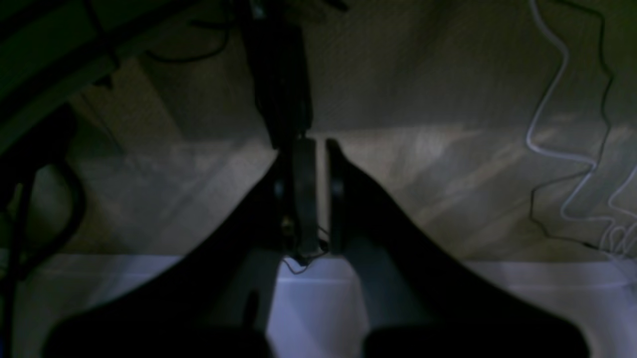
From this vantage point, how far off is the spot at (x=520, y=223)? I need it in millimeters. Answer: approximately 925 mm
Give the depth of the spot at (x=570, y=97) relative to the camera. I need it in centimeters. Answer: approximately 61.9 cm
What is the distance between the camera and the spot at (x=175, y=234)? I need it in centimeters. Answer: approximately 110.6 cm
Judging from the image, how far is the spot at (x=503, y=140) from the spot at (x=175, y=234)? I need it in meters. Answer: approximately 1.182 m
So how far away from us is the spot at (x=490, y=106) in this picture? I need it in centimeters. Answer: approximately 64.5 cm
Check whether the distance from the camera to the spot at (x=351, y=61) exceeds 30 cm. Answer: yes
